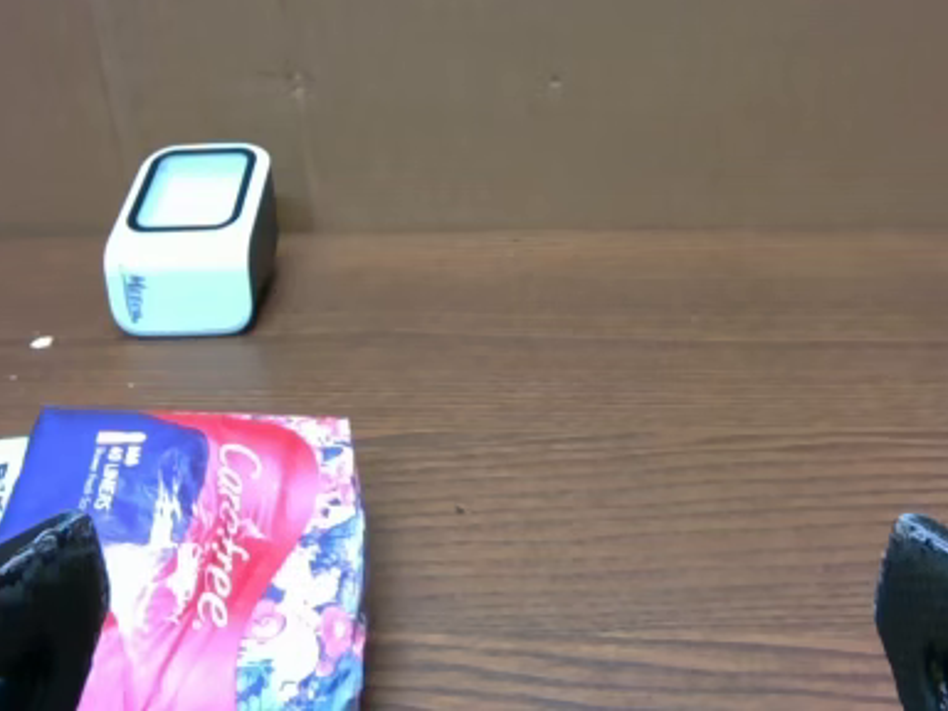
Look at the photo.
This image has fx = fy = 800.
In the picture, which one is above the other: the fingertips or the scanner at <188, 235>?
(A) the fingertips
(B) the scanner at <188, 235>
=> B
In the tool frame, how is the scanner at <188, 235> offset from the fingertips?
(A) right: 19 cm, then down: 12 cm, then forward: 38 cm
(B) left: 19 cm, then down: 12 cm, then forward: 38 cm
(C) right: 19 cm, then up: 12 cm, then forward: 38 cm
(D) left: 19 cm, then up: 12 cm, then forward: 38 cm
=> B
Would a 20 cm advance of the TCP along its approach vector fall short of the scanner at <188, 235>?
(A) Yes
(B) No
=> A
